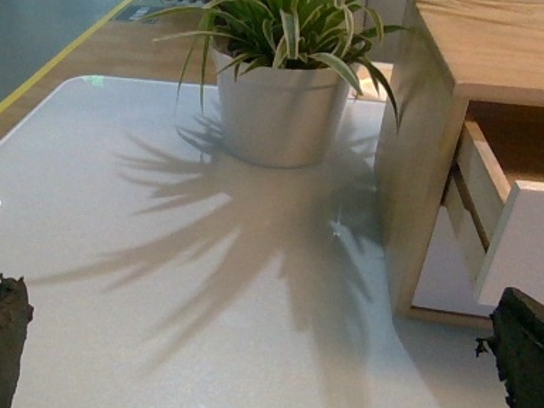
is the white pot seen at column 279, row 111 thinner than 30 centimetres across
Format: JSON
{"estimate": true}
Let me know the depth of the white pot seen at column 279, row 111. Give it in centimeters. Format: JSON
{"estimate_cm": 61.9}
